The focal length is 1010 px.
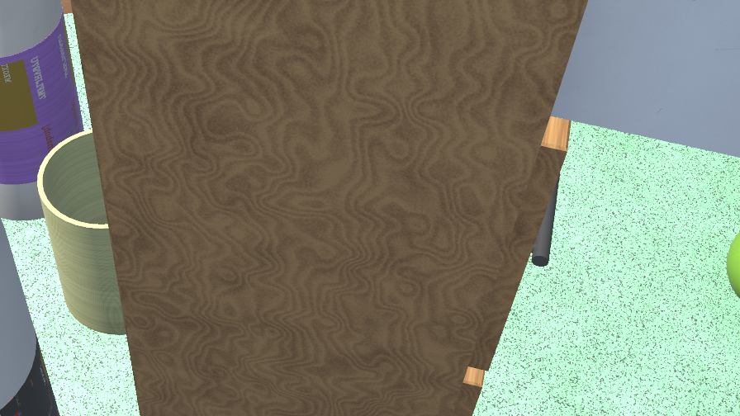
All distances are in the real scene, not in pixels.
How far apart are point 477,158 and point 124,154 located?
137 millimetres

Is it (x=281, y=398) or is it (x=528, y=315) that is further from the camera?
(x=528, y=315)

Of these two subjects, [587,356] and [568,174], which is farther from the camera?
[568,174]

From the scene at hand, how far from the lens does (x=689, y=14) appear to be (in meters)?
0.307

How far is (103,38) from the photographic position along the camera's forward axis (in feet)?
1.127

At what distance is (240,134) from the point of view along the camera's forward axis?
365 mm

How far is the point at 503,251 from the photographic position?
0.383m

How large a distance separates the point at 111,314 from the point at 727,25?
0.462 m

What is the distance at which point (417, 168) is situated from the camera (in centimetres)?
35.9

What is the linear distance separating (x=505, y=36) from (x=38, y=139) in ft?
1.475

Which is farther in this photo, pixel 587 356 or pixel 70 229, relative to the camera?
pixel 587 356

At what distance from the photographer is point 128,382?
2.139ft

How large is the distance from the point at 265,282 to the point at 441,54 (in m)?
0.155

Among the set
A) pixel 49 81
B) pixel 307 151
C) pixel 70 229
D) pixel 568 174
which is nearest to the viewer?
pixel 307 151

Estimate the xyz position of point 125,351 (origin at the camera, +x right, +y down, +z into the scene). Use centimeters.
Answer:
(-16.1, 9.4, 66.6)

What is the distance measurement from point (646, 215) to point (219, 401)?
0.406 meters

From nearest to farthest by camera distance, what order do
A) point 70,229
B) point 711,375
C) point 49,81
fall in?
point 70,229 < point 49,81 < point 711,375

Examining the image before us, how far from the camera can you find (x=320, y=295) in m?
0.430

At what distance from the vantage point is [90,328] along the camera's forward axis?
2.210ft

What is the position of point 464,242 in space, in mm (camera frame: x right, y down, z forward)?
(36, 13, 384)

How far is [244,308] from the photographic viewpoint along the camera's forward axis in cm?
45.0

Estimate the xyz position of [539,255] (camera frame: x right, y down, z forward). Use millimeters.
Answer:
(106, 30, 631)

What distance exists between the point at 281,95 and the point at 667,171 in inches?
21.49
